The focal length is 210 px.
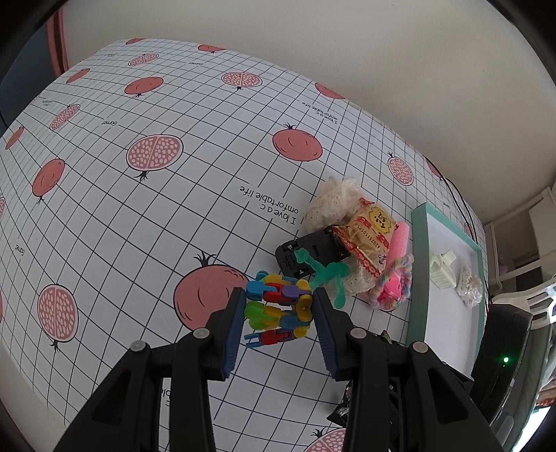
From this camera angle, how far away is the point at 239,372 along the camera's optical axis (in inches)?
6.21

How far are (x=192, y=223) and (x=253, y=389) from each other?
0.164 meters

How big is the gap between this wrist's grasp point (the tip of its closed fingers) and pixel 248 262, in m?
0.070

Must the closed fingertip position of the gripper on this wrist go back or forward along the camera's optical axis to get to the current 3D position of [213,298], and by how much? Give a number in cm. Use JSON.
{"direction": "forward", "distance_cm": 4.4}

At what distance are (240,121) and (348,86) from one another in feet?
1.051

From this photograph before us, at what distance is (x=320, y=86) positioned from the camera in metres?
0.346

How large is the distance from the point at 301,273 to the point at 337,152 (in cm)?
19.8

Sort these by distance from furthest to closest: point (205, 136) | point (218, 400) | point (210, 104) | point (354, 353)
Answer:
1. point (210, 104)
2. point (205, 136)
3. point (218, 400)
4. point (354, 353)

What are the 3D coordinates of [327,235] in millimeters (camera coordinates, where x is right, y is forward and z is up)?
(47, 194, 3)

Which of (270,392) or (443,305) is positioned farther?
(443,305)

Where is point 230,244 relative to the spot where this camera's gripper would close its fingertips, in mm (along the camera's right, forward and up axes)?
(-43, 65, 30)

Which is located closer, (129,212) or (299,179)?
(129,212)

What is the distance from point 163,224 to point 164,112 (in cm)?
17.4

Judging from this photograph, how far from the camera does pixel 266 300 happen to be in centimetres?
11.8

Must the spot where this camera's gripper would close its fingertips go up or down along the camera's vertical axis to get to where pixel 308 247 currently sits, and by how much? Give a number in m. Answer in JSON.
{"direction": "up", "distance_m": 0.028}

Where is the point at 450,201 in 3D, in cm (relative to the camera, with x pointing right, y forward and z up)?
(39.1, 35.6, 8.5)

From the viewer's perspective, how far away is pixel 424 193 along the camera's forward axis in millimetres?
322

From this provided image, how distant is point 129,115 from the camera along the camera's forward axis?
21.2 cm

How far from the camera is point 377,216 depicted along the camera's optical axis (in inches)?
7.66

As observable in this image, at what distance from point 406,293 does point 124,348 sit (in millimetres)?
293

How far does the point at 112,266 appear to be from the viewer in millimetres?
155

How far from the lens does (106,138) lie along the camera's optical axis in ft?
0.627

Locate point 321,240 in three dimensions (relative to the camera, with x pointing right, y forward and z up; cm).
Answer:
(4.1, 19.1, -0.1)

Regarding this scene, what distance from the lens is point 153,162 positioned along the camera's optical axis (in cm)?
20.0

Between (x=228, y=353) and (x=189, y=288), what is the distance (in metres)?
0.116

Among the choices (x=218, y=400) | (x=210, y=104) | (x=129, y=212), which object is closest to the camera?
(x=218, y=400)

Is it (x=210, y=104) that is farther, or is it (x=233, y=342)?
(x=210, y=104)
